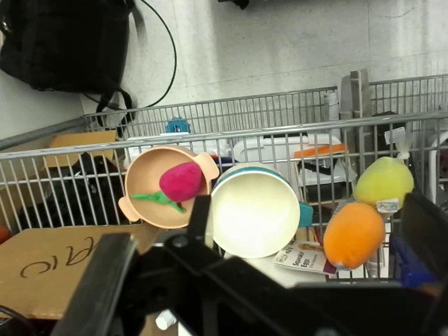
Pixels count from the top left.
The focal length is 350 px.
How wide do my fingers need to spread to hold the orange ball, in inches?
Answer:
3.2 inches
Please tell me the depth of the orange ball as seen from the camera. Give it in inches.
Answer:
15.6 inches
